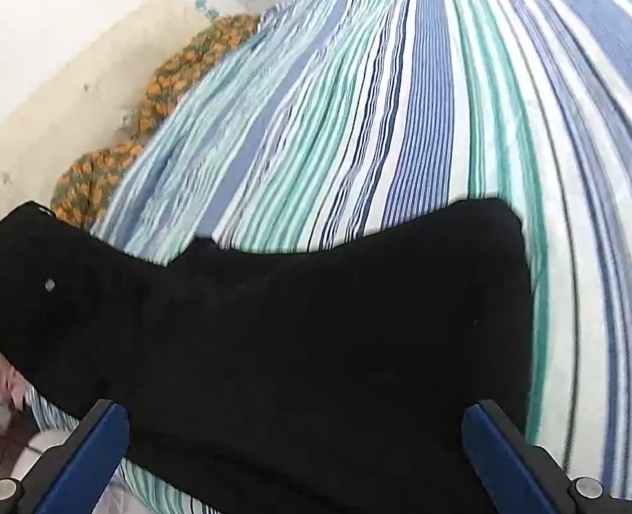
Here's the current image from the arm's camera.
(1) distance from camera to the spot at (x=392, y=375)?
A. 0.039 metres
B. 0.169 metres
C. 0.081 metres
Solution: B
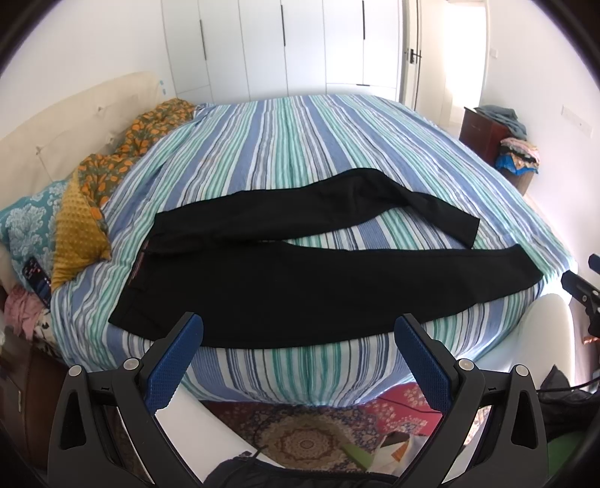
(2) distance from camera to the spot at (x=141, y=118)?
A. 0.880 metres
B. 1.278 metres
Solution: A
